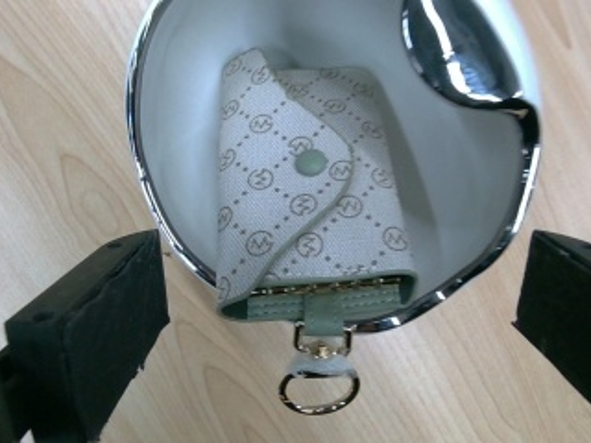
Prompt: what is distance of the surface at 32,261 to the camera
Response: 194 mm

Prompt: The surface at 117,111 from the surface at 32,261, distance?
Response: 82 mm

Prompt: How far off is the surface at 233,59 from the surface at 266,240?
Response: 87 mm

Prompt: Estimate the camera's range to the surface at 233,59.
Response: 165 mm

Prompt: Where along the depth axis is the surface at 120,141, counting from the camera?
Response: 198 mm

